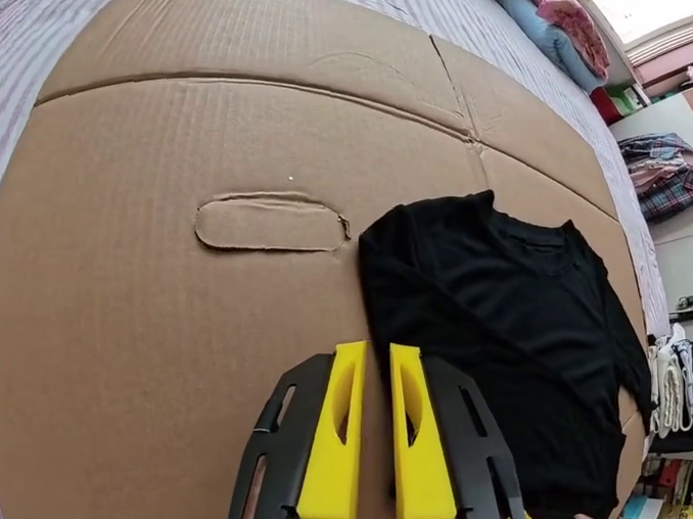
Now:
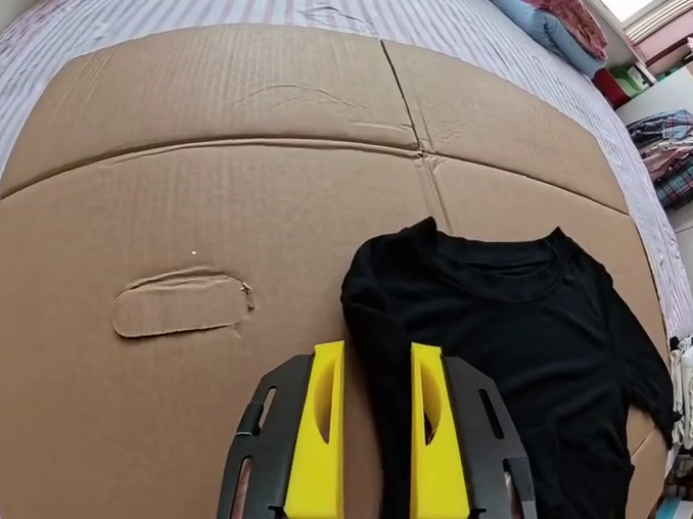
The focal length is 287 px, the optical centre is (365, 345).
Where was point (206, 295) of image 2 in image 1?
[304, 219]
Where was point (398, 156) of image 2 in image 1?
[453, 137]
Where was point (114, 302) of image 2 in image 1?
[199, 211]
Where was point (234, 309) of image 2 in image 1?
[331, 236]
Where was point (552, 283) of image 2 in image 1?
[566, 265]
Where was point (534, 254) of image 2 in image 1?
[553, 239]
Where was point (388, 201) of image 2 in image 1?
[450, 172]
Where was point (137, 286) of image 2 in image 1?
[227, 199]
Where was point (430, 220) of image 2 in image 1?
[490, 192]
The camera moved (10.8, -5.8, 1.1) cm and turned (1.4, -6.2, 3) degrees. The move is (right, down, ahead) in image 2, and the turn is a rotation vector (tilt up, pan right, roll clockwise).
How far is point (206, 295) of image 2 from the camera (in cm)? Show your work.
Match in image 1: (304, 219)
Lens distortion: too large to triangulate
Depth ≈ 23.1 cm
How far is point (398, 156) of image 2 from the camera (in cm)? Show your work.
Match in image 1: (453, 137)
Lens distortion: too large to triangulate
Depth ≈ 32.3 cm
